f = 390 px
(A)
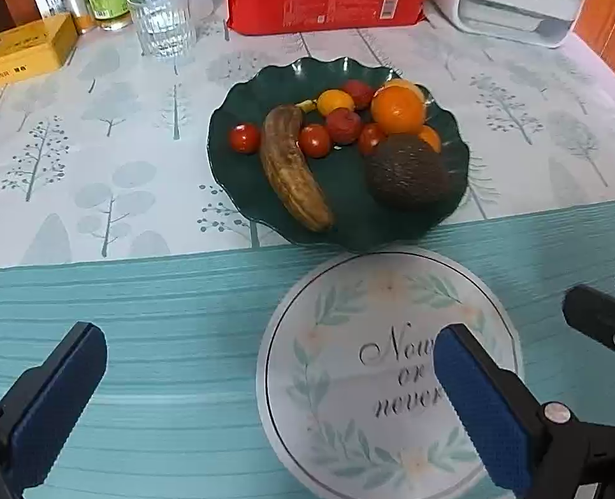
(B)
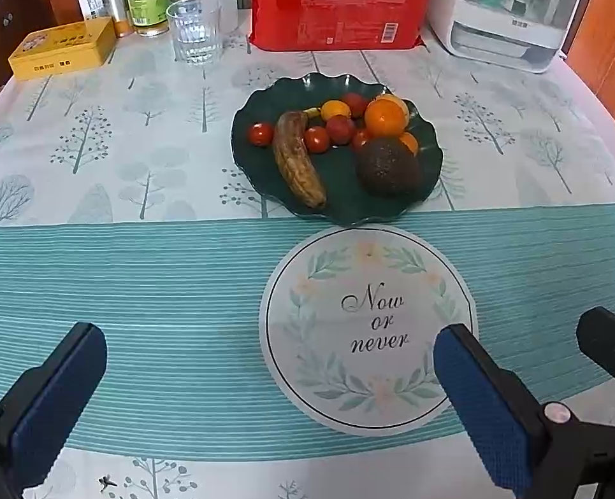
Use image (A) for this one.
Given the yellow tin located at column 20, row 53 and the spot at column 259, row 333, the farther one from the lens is the yellow tin located at column 20, row 53.
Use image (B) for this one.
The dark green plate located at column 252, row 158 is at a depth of 41.3 cm.
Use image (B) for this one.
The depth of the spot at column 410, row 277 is 37.2 cm.
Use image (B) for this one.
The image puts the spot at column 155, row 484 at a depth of 25.4 cm.
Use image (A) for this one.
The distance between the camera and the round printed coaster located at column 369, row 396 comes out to 25.9 cm.
